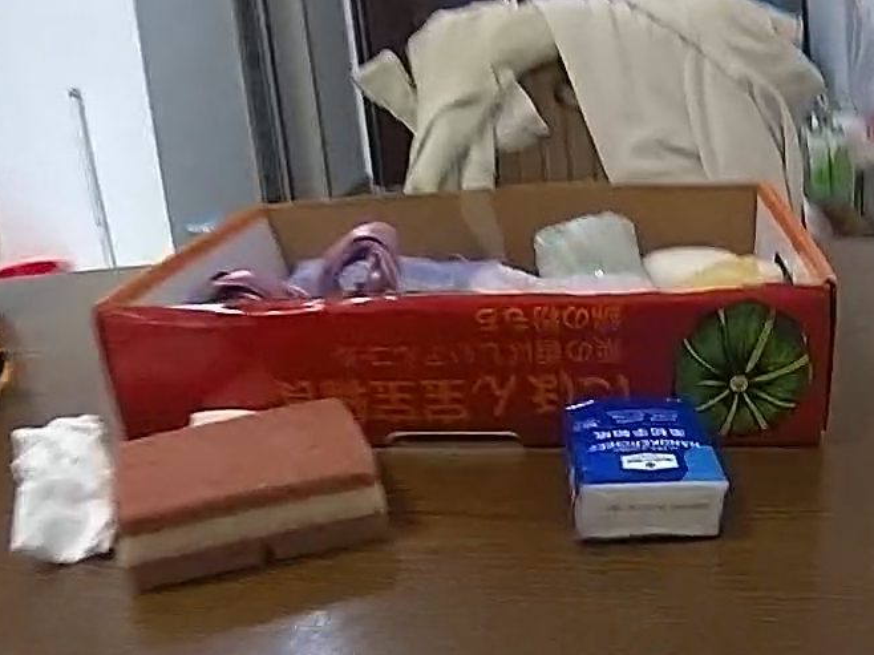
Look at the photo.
To reach the blue tissue pack at [644, 469], the red cardboard box at [437, 360] would have to move horizontally in the image, toward the right.
The way the blue tissue pack at [644, 469] must go, vertically in the frame, to land at the red cardboard box at [437, 360] is up.
